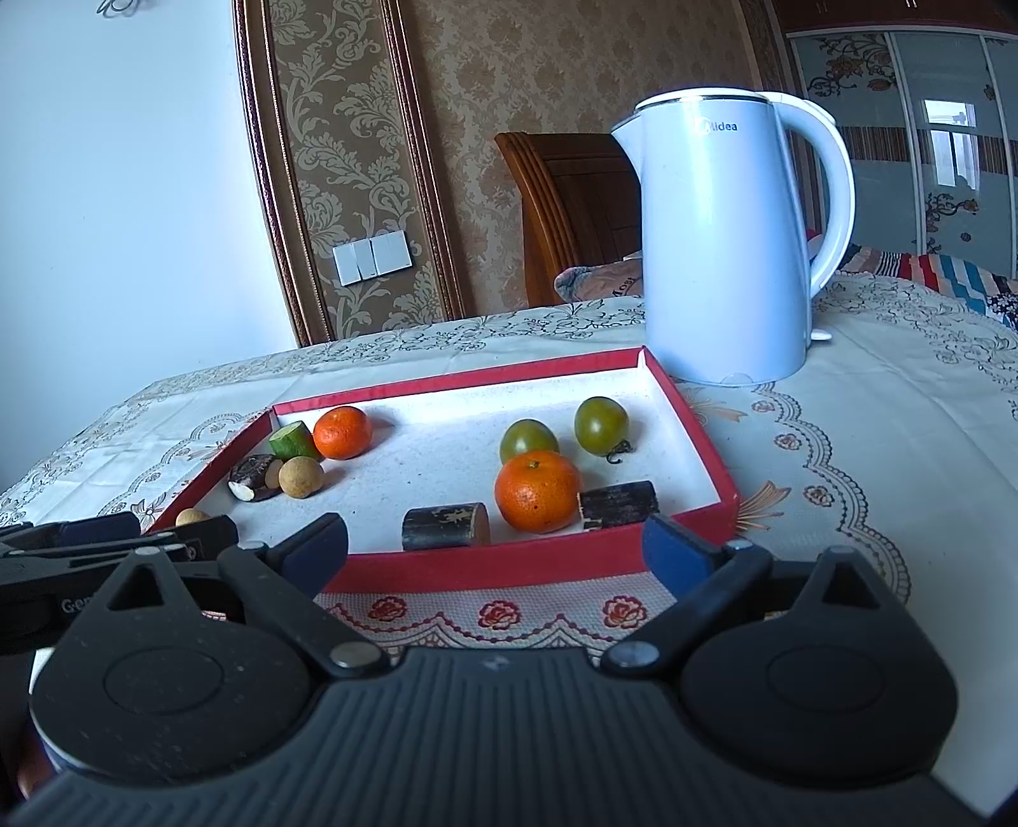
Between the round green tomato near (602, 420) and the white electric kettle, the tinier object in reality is the round green tomato.
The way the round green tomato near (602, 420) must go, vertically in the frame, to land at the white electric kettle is up.
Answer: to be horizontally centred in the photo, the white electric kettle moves left.
